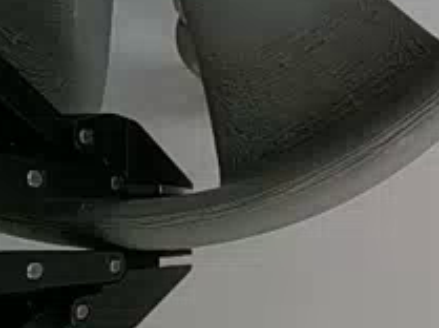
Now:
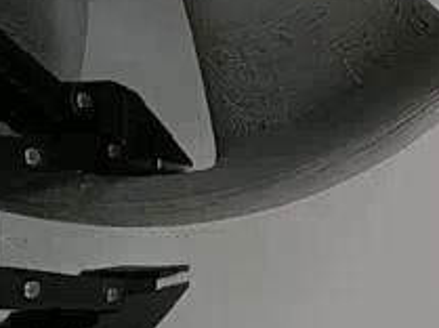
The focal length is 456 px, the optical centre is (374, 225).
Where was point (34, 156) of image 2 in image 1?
on the gripper
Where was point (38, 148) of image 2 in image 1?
on the gripper
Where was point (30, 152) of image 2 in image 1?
on the gripper
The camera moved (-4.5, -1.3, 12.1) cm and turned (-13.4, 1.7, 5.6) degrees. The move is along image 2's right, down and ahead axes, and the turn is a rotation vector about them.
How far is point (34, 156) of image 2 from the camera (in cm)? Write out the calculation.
In image 1: it moves with the camera, so can't triangulate
Estimated depth ≈ 10.4 cm
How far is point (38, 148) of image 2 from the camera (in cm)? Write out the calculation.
In image 1: it moves with the camera, so can't triangulate
Estimated depth ≈ 10.5 cm
